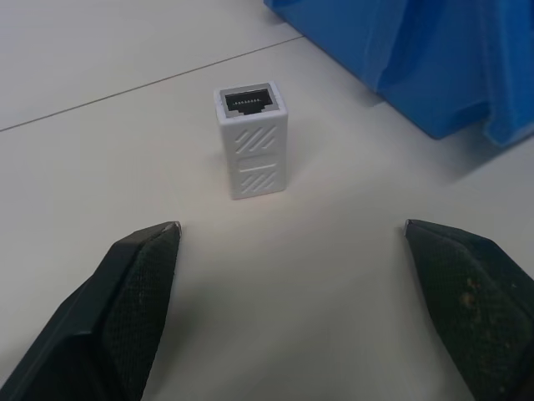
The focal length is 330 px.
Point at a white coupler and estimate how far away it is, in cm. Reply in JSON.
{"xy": [251, 139], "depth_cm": 9.7}
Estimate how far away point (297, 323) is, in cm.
8.7
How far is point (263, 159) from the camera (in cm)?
10.3
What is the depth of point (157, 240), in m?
0.083
